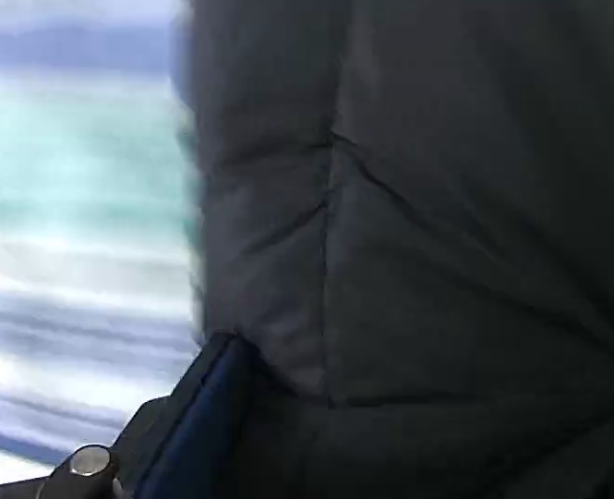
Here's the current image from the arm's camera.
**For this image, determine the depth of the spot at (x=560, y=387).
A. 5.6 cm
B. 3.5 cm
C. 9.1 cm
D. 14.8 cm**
C

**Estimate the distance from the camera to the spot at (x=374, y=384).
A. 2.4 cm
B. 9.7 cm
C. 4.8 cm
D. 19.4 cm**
B

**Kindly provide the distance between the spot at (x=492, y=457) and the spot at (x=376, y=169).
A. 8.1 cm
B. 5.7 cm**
B

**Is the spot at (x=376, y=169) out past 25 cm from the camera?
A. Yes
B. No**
B

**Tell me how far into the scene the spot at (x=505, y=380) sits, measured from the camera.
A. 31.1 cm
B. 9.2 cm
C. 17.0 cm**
B

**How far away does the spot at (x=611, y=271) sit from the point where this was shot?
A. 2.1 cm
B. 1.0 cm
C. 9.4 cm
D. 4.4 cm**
C

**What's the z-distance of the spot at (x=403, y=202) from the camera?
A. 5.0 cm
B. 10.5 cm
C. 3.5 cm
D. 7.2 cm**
B

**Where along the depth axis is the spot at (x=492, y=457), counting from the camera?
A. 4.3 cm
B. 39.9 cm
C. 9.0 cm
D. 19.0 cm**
C

